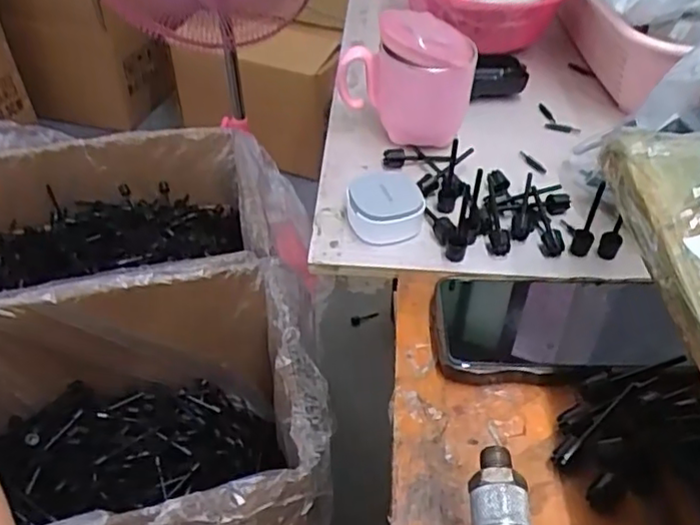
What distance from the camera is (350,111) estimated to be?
57.2cm

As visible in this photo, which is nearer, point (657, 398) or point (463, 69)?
point (657, 398)

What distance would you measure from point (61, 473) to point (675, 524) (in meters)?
0.74

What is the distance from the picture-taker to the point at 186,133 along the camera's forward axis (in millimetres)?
1046

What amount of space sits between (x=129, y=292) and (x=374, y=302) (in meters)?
0.68

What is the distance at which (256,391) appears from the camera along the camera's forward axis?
92.1 cm

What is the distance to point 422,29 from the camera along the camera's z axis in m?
0.49

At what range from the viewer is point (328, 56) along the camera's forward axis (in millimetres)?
1457

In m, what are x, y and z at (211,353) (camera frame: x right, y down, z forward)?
(-0.186, 0.122, 0.875)

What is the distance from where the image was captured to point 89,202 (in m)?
1.07

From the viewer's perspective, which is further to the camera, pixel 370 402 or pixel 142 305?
pixel 370 402

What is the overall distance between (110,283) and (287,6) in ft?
1.91

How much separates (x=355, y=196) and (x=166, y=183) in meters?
0.69

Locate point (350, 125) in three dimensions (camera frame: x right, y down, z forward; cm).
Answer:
(0.0, -12.6, 58.7)

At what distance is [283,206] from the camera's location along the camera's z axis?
1.11 metres

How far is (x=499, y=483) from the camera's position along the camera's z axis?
25.5 centimetres

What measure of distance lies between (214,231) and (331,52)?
2.089 feet

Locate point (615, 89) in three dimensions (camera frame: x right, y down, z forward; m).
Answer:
(0.249, -0.162, 0.581)

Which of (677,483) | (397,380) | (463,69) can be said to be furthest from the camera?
(463,69)

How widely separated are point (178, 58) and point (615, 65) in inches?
49.85

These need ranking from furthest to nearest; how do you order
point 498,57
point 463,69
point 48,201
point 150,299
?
point 48,201
point 150,299
point 498,57
point 463,69

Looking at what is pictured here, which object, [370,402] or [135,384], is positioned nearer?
[135,384]

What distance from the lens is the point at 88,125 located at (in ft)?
6.22
